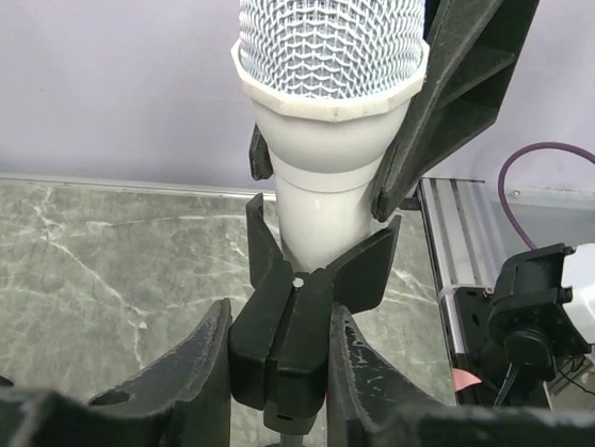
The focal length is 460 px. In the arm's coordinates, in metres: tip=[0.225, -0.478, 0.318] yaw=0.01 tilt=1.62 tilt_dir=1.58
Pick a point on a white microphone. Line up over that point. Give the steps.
White microphone: pixel (331, 56)
Spot straight below the gripper: (287, 312)
Offset right in the picture ≈ 0.007 m
Offset up in the picture ≈ 0.011 m
Picture right, in the arm's axes = (cos(yaw), sin(yaw)) = (cos(0.01), sin(0.01)) = (1.000, 0.010)
Picture up, in the arm's axes = (-sin(yaw), cos(yaw)) = (-0.010, 1.000)
Move = offset right × picture right + offset up × picture up = 0.007 × (1.000, 0.010) + 0.011 × (-0.010, 1.000) = (0.007, 0.011) m
New position = tip + move = (0.225, -0.478) + (0.007, 0.011) = (0.232, -0.467) m
Length of the move = √(0.007² + 0.011²) = 0.013 m
Lined up before the move (within 0.02 m)? 0.013 < 0.02, so yes
